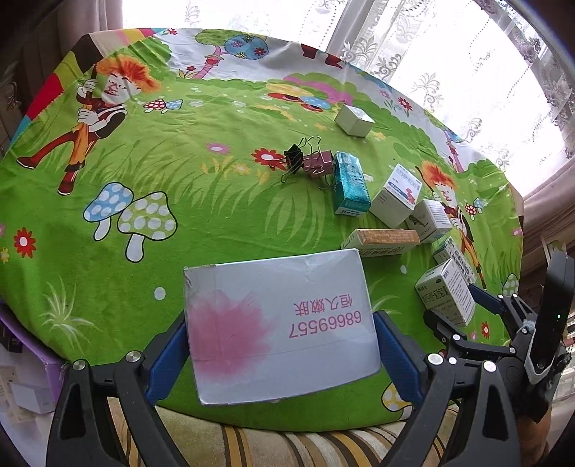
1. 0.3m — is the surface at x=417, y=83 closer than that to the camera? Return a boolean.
False
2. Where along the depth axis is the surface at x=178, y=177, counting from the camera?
0.187m
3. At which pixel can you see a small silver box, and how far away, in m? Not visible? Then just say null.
x=354, y=120, 0.273m
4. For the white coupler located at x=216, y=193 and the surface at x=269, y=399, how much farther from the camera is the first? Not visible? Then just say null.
null
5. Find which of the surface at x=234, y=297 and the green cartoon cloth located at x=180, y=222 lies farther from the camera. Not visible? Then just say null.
The green cartoon cloth located at x=180, y=222
